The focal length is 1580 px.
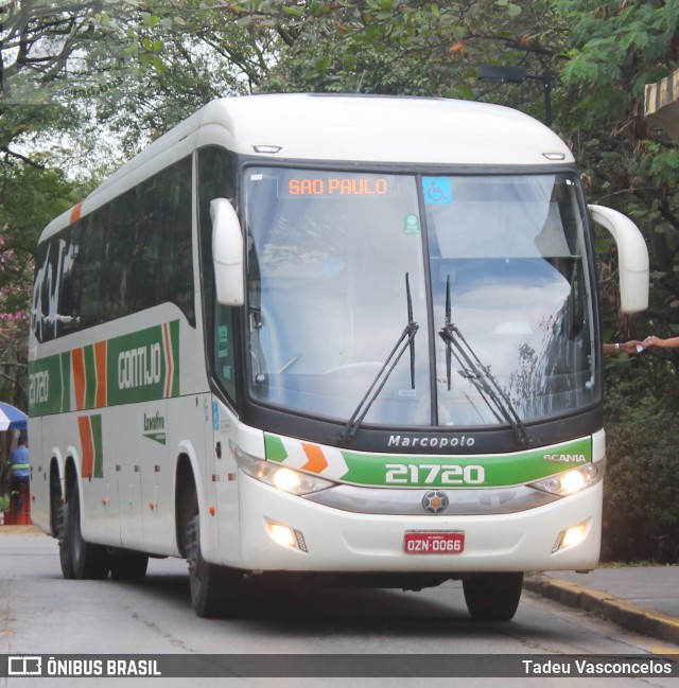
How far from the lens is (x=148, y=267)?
43.7ft

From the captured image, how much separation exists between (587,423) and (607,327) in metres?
9.45

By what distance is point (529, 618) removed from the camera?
40.7ft

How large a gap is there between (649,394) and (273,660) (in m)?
13.5

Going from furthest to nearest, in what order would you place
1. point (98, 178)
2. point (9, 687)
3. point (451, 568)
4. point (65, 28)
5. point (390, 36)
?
point (98, 178), point (65, 28), point (390, 36), point (451, 568), point (9, 687)

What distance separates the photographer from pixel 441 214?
10.8 metres

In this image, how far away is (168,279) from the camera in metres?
12.6

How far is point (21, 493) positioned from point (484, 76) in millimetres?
19222

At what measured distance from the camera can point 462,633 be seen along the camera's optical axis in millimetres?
10953

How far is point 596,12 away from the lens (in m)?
17.0

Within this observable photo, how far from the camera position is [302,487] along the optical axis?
1007 centimetres

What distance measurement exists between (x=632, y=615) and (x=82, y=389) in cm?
689

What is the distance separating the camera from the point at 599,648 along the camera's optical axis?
405 inches

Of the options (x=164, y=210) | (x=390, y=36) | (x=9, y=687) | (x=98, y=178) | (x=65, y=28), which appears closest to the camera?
(x=9, y=687)

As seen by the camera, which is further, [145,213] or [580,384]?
[145,213]

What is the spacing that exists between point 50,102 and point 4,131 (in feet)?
4.04

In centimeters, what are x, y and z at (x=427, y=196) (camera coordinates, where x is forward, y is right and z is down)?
(1084, 60, -101)

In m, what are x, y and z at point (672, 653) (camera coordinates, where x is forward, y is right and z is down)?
(9.97, 2.09, 1.95)

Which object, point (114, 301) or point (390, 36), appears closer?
point (114, 301)

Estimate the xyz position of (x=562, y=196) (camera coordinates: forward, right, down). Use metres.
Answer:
(11.11, 1.57, -1.03)

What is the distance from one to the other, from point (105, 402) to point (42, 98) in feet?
47.4

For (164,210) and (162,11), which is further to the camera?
(162,11)

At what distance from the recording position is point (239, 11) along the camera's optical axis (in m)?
18.0
